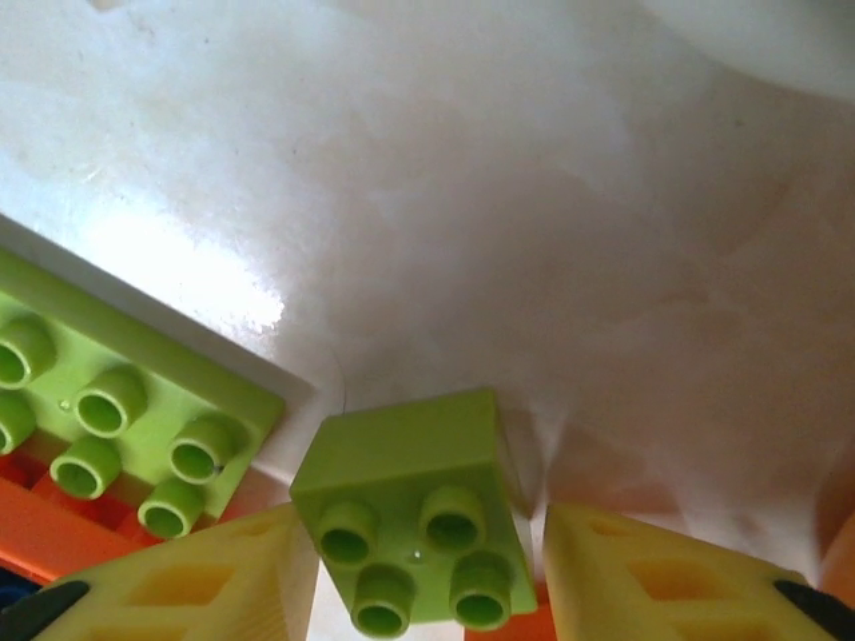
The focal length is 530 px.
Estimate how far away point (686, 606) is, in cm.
5.8
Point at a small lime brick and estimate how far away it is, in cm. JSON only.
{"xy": [402, 461], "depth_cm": 7.8}
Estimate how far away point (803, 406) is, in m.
0.084
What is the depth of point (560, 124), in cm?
7.1
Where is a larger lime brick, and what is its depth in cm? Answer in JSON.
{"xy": [114, 402], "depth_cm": 8.1}
